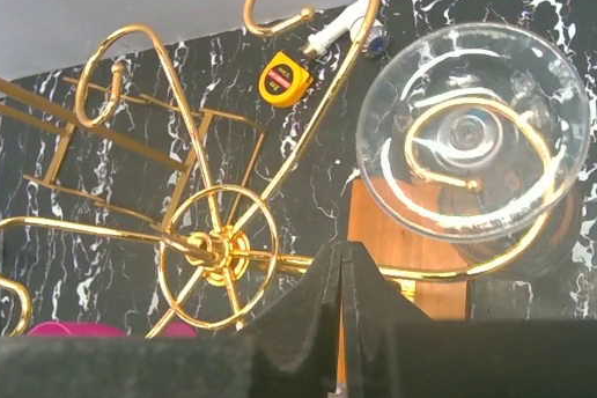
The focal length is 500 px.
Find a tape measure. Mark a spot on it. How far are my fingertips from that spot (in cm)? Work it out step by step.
Where the fingertips would meet: at (341, 248), depth: about 14.9 cm
Tape measure: at (284, 81), depth: about 58.8 cm
Forward = object depth - fingertip depth = 58.8 - 14.9 = 43.9 cm
Right of the fingertips: about -7.3 cm
Down from the fingertips: about -14.0 cm
Straight-line distance = sqrt(forward^2 + right^2 + down^2) = sqrt(43.9^2 + (-7.3)^2 + (-14.0)^2) = 46.7 cm
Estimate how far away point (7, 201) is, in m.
0.776
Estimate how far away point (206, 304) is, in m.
0.582
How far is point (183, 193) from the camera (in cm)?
63.4
